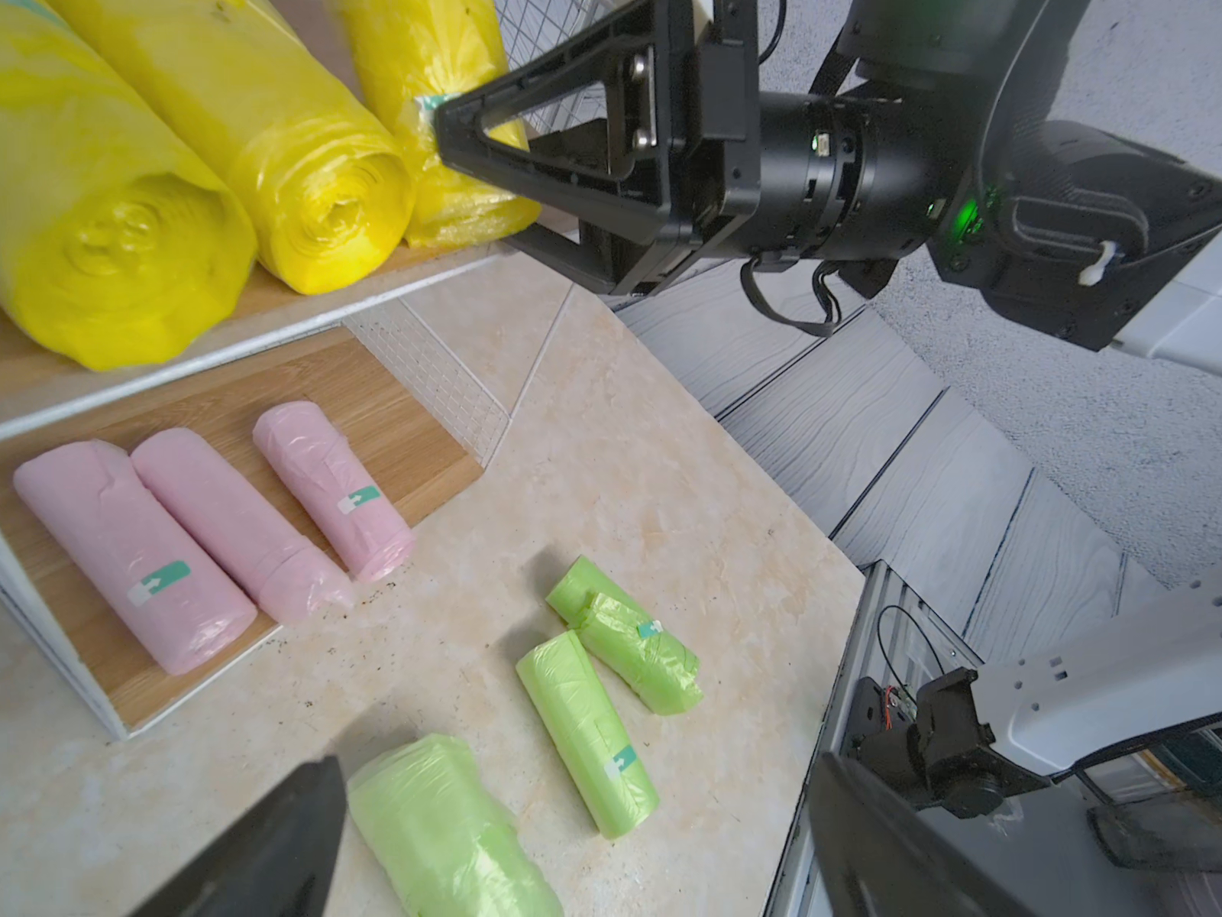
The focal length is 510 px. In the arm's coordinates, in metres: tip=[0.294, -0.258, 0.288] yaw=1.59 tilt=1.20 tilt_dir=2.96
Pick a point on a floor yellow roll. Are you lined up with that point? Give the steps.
Floor yellow roll: pixel (425, 46)
Where the gripper would land, going straight down: (347, 883)
Offset right in the picture ≈ -0.066 m, after correcting for the viewing angle (in raw pixels, the point is right of the landing spot)
Offset up in the picture ≈ 0.179 m
Picture right, in the arm's axes = (cos(yaw), sin(yaw)) = (cos(1.59), sin(1.59)) = (-0.019, 1.000)
Picture up, in the arm's axes = (-sin(yaw), cos(yaw)) = (-1.000, -0.019)
Move = offset right · picture right + offset up · picture up = -0.066 · (-0.019, 1.000) + 0.179 · (-1.000, -0.019) = (-0.178, -0.069) m
Target = tip + move = (0.294, -0.258) + (-0.178, -0.069) = (0.116, -0.327) m
Distance to move = √((-0.178)² + (-0.069)²) = 0.191 m
Lined up (within 0.02 m)? 0.191 ≥ 0.02, so no
